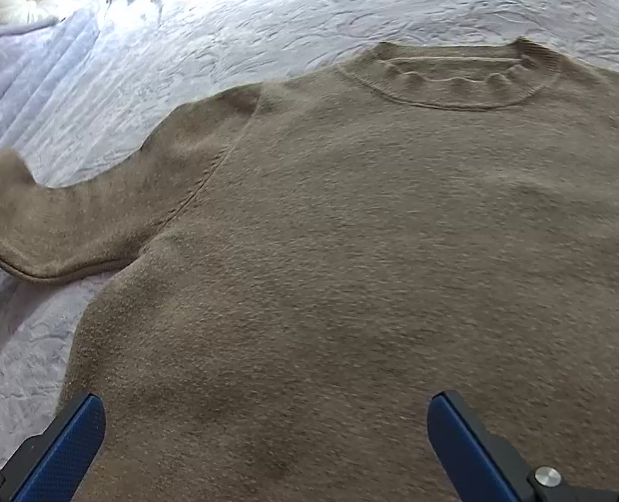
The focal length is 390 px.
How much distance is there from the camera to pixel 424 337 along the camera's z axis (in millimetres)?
149

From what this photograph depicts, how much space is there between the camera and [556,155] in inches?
7.22

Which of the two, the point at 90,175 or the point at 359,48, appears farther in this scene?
the point at 90,175

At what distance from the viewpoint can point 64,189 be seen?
357mm

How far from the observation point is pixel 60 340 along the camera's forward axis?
23.2 centimetres

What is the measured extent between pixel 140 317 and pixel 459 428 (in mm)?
181

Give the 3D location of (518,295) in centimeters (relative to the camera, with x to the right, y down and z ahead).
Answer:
(8.9, 1.7, 14.6)

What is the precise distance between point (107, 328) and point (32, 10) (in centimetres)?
132.2

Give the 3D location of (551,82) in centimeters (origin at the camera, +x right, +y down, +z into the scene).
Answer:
(17.4, -12.1, 21.6)

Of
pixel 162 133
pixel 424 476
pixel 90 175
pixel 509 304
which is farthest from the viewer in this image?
pixel 90 175

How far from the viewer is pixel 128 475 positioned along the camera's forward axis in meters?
0.151

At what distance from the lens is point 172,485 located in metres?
0.142

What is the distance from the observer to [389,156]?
0.726ft

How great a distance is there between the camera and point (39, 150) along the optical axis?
0.489 m

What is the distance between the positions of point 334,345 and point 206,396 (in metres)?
0.064

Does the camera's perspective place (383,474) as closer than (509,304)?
Yes

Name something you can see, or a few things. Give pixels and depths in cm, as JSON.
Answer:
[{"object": "tan knit sweater", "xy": [400, 265], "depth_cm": 17.4}]

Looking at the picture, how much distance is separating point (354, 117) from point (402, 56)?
8.3cm
